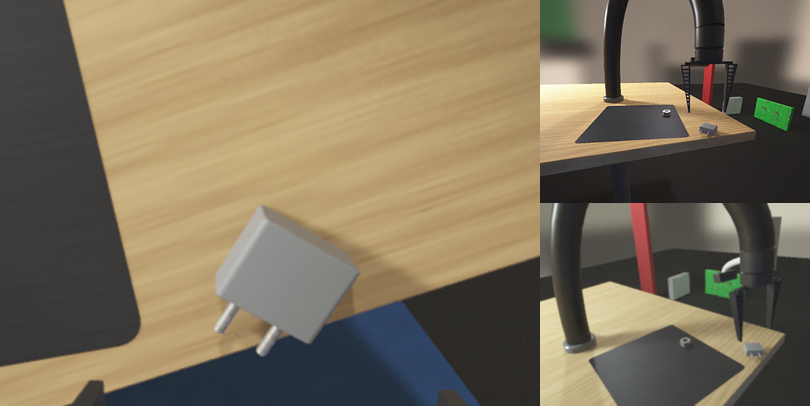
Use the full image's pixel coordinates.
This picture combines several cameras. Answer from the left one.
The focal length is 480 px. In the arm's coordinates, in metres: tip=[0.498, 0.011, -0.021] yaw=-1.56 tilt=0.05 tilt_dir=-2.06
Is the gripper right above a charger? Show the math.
Charger: at (283, 278)
Spot straight below the gripper: (255, 314)
Offset right in the picture ≈ 0.009 m
Offset up in the picture ≈ 0.014 m
Picture right, in the arm's axes = (cos(yaw), sin(yaw)) = (cos(-1.56), sin(-1.56)) = (0.011, -1.000)
Picture up, in the arm's axes = (-sin(yaw), cos(yaw)) = (1.000, 0.011)
Move = offset right × picture right + offset up × picture up = 0.009 × (0.011, -1.000) + 0.014 × (1.000, 0.011) = (0.014, -0.009) m
New position = tip + move = (0.498, 0.011) + (0.014, -0.009) = (0.512, 0.002) m
Distance to move = √(0.014² + (-0.009)²) = 0.017 m
Lined up (within 0.02 m)? 0.017 < 0.02, so yes
